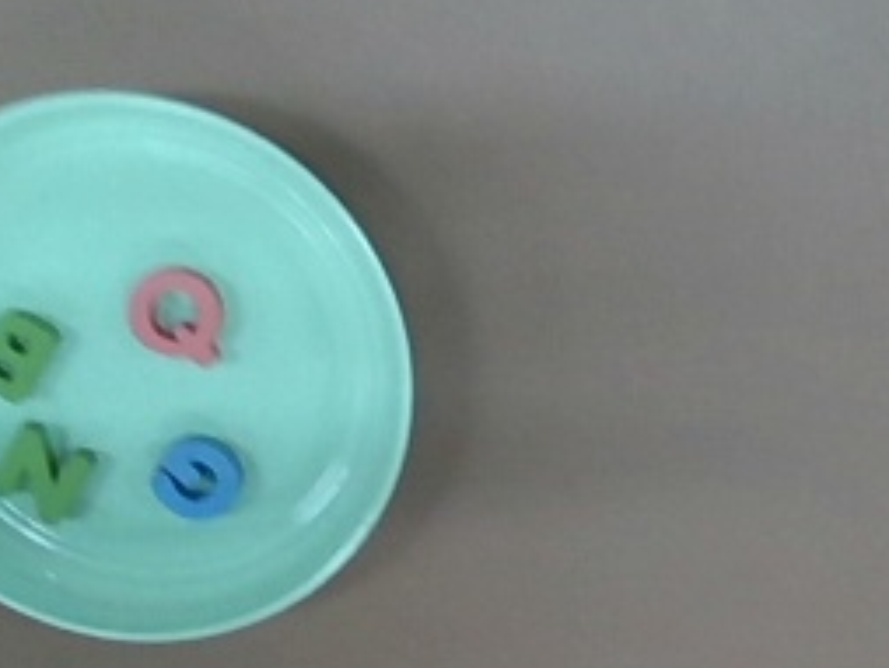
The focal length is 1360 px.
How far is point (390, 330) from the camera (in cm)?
47.9
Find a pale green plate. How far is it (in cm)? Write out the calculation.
Pixel: (50, 201)
Edges: (126, 96), (126, 638)
Apparent size = 638 - 96 = 542 px
Physical size ≈ 19.7 cm
Distance from the camera = focal length × physical size / apparent size = 1360 × 19.7 / 542 = 49.4 cm
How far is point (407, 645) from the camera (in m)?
0.539
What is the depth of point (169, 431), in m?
0.505
